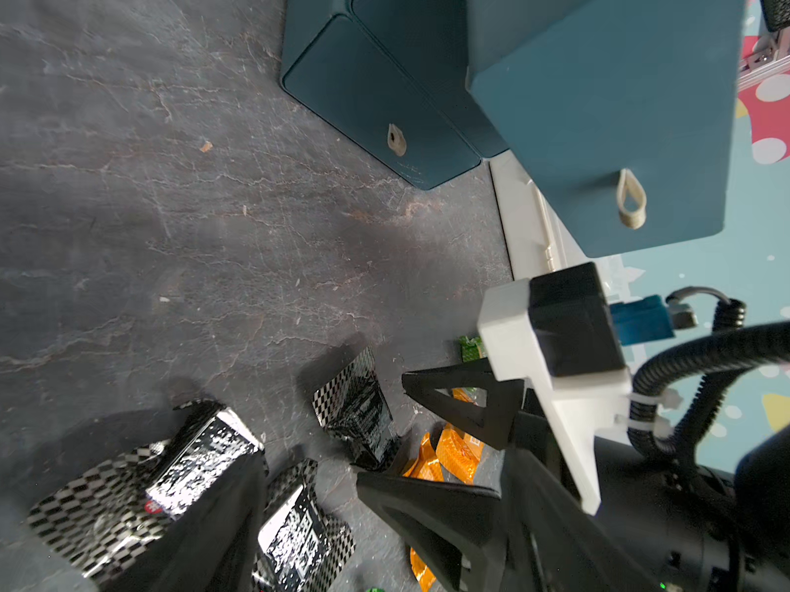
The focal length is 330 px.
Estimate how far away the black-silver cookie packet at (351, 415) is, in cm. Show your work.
True size ≈ 4.9 cm
Opposite edges: (321, 425), (387, 404)
Size in pixels = √((387 − 321)² + (425 − 404)²) = 69 px
Depth = focal length × true size ÷ size in pixels = 330 × 4.9 ÷ 69 = 23.4 cm
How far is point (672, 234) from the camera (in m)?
0.20
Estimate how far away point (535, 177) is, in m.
0.16
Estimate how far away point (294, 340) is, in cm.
21.4
